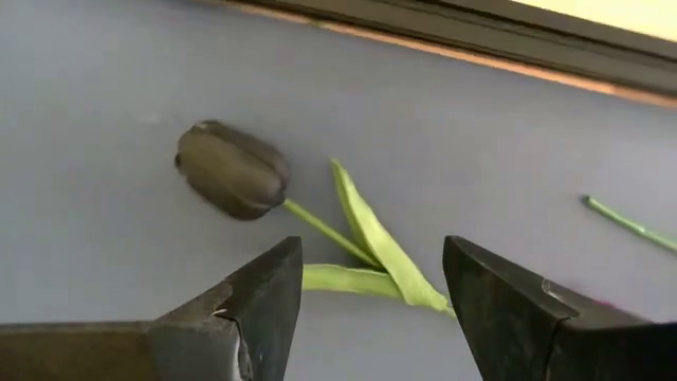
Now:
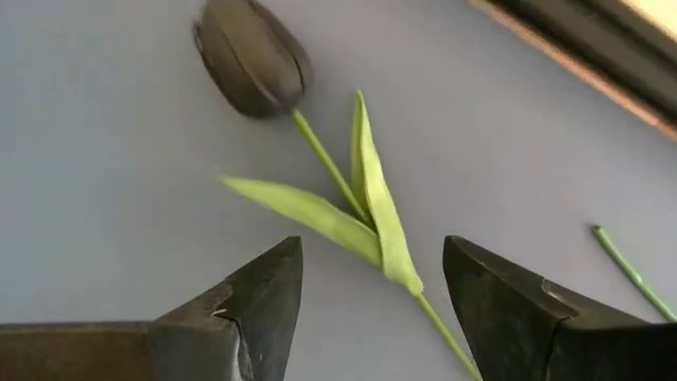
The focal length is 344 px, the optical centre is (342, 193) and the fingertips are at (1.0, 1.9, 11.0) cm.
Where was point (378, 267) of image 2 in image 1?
[398, 298]
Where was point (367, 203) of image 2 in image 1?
[371, 251]
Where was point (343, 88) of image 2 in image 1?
[319, 164]
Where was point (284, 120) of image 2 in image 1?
[277, 210]
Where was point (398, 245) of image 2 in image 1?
[411, 276]
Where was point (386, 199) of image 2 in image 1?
[390, 244]
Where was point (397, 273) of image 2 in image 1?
[417, 297]
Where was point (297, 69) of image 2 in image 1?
[273, 171]
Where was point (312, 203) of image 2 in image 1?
[325, 270]
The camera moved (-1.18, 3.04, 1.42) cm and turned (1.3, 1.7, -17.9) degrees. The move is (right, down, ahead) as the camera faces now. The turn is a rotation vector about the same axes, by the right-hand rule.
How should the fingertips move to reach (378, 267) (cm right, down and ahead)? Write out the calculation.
Same point in image 1: (398, 298)
Lens distortion: small
Corrected for the turn = (398, 298) rotated by (-1.3, -1.7, 17.9) degrees = (352, 317)
Shift in y = 317 - 267 = 50 px
Pixels from centre = 317 - 193 = 124 px
Depth = (focal length × move down - pixels from centre × move ahead) / shift = (344 × 3.04 - 124 × 1.42) / 50 = (1045.76 - 176.08) / 50 = 869.68 / 50 = 17.4 cm
Right of the camera = (x - centre x) × depth / focal length = (378 - 342) × 17.4 / 344 = 1.8 cm
Down from the camera = (y - centre y) × depth / focal length = (267 - 193) × 17.4 / 344 = 3.7 cm
From the fingertips = (right, down, depth) - fingertips = (1.8, 3.7, 17.4) - (1.0, 1.9, 11.0) = (0.8, 1.8, 6.4) cm
Is that point where the fingertips would close? no
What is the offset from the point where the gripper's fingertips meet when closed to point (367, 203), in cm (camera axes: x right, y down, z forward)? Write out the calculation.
Same point in image 1: (371, 251)
Lens distortion: small
Corrected for the turn = (371, 251) rotated by (-1.3, -1.7, 17.9) degrees = (341, 263)
Shift in y = 263 - 203 = 60 px
Pixels from centre = 263 - 193 = 70 px
Depth = (focal length × move down - pixels from centre × move ahead) / shift = (344 × 3.04 - 70 × 1.42) / 60 = (1045.76 - 99.4) / 60 = 946.36 / 60 = 15.8 cm
Right of the camera = (x - centre x) × depth / focal length = (367 - 342) × 15.8 / 344 = 1.1 cm
Down from the camera = (y - centre y) × depth / focal length = (203 - 193) × 15.8 / 344 = 0.5 cm
From the fingertips = (right, down, depth) - fingertips = (1.1, 0.5, 15.8) - (1.0, 1.9, 11.0) = (0.1, -1.4, 4.8) cm
Is that point where the fingertips would close? no
